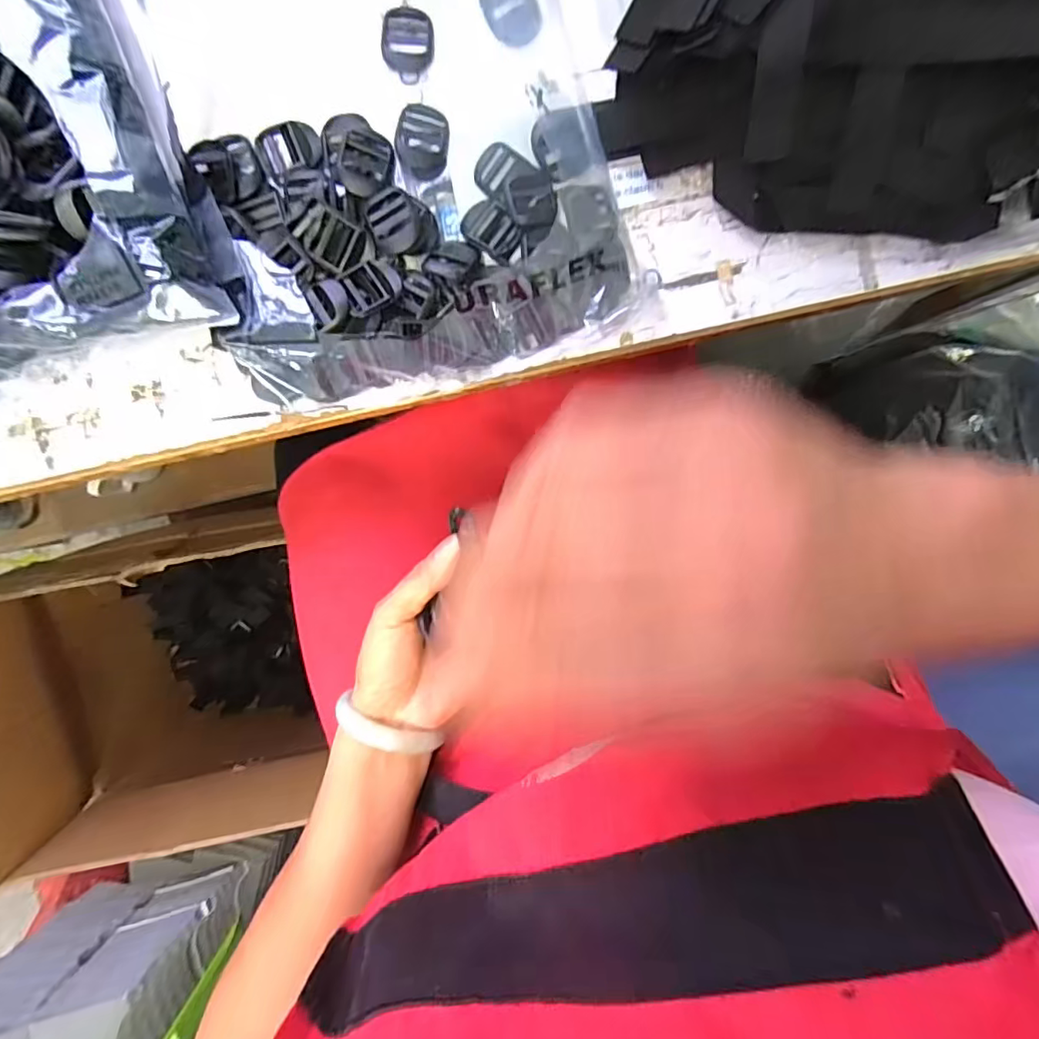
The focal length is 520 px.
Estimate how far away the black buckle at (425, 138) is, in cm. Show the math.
Endpoints: (420, 103), (420, 183)
Actual size: about 5.1 cm
Size in the image = 183 - 103 = 80 px
Depth = focal length * actual size / size in the image = 520 * 5.1 / 80 = 33.1 cm
